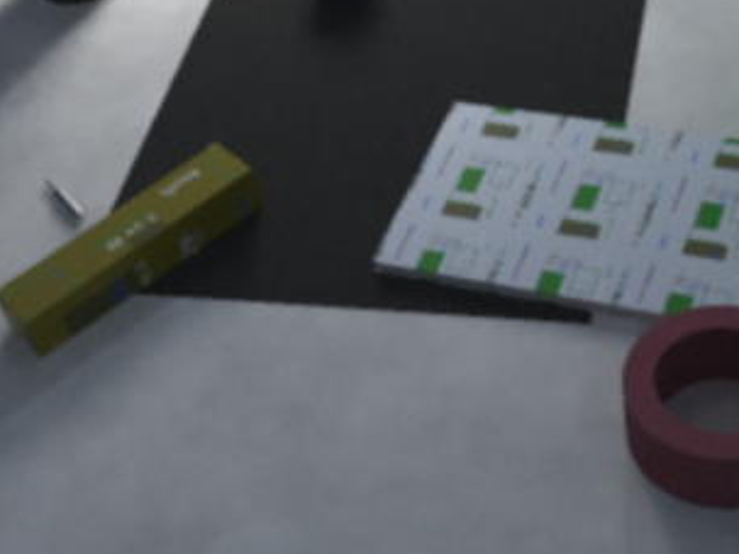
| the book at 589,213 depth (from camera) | 1.022m |
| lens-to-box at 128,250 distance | 1.033m |
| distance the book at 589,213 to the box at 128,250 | 0.315m |
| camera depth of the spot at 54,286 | 1.020m |
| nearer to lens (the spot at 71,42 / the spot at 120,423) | The spot at 120,423 |
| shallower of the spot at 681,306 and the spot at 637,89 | The spot at 681,306 |
